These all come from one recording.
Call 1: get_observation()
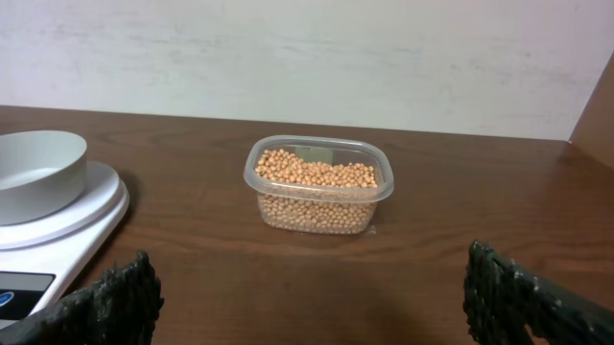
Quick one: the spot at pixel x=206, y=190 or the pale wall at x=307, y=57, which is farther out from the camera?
The pale wall at x=307, y=57.

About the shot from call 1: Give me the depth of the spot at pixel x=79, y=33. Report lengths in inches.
20.8 inches.

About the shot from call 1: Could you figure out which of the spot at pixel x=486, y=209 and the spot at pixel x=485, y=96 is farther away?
The spot at pixel x=485, y=96.

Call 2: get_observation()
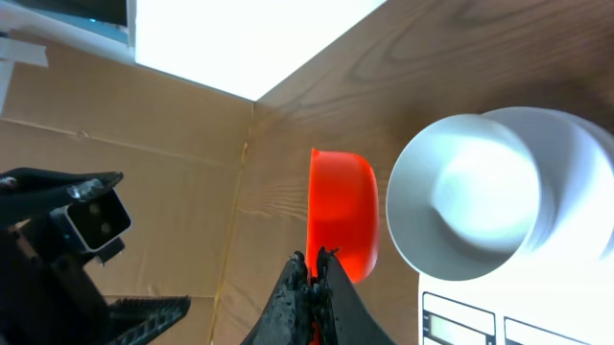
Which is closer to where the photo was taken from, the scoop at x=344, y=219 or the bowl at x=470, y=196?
The scoop.

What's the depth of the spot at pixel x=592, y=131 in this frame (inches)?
7.8 inches.

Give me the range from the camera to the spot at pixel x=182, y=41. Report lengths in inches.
27.8 inches.

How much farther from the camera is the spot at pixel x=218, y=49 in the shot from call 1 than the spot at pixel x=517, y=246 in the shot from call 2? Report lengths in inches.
13.2 inches.

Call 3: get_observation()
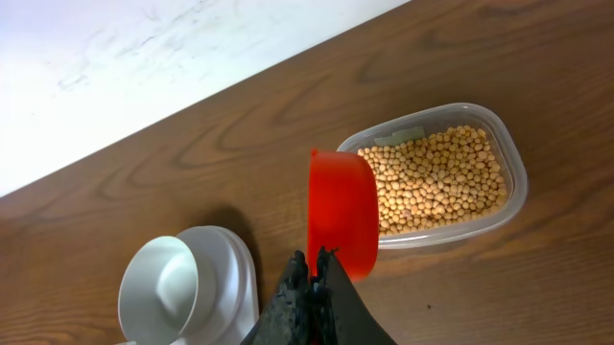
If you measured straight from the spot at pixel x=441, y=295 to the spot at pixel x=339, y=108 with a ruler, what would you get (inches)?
10.1 inches.

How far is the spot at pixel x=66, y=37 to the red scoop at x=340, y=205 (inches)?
18.8 inches.

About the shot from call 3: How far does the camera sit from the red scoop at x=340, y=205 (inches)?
4.3 inches.

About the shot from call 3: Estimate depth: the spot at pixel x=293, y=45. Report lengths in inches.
18.9 inches.

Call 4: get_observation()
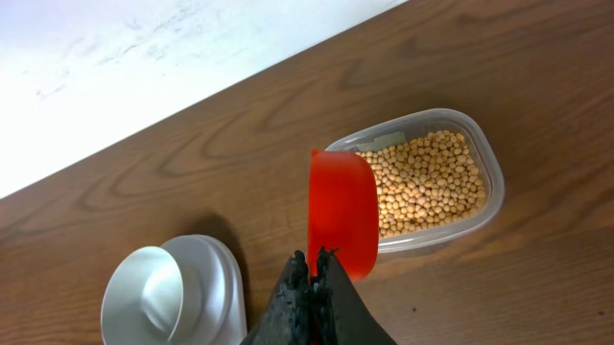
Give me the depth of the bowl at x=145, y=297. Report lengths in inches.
15.2 inches.

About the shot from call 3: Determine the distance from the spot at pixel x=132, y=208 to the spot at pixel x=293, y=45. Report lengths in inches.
15.1 inches.

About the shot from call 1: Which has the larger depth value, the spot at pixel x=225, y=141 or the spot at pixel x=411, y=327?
The spot at pixel x=225, y=141.

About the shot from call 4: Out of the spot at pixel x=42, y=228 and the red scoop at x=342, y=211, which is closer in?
The red scoop at x=342, y=211.

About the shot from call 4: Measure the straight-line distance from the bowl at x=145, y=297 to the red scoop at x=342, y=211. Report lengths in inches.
14.9 inches.

